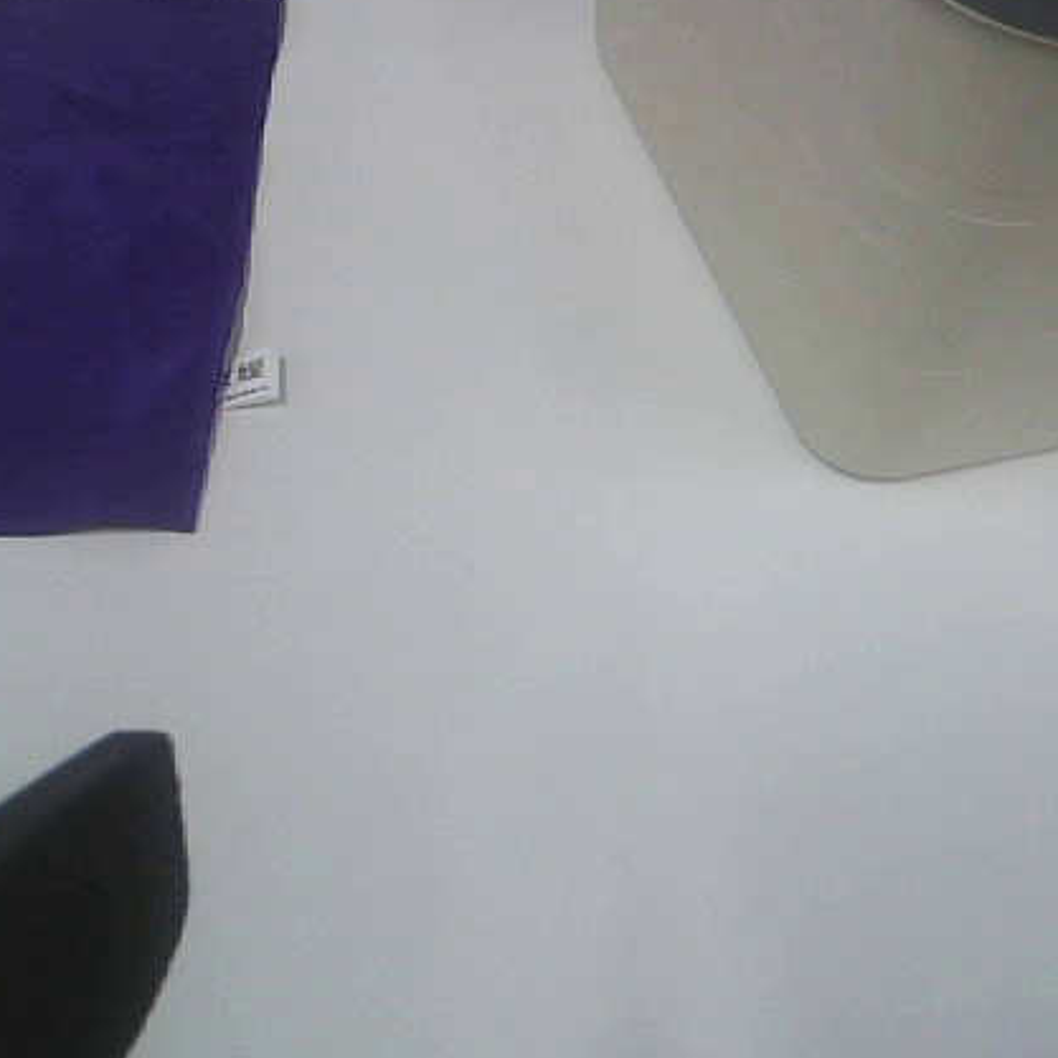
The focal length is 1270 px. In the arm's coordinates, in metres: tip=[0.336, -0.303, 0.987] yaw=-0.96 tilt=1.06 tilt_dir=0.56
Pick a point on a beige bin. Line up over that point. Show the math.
Beige bin: pixel (1011, 201)
Where the gripper would land: below the picture
Offset right in the picture ≈ 0.109 m
Offset up in the picture ≈ 0.227 m
Picture right, in the arm's axes = (cos(yaw), sin(yaw)) = (cos(-0.96), sin(-0.96)) = (0.574, -0.819)
Picture up, in the arm's axes = (-sin(yaw), cos(yaw)) = (0.819, 0.574)
Move = offset right × picture right + offset up × picture up = 0.109 × (0.574, -0.819) + 0.227 × (0.819, 0.574) = (0.248, 0.041) m
Goal = tip + move = (0.336, -0.303) + (0.248, 0.041) = (0.584, -0.262) m
Distance to move = √(0.248² + 0.041²) = 0.251 m
Already lined up (within 0.02 m)? 0.251 ≥ 0.02, so no
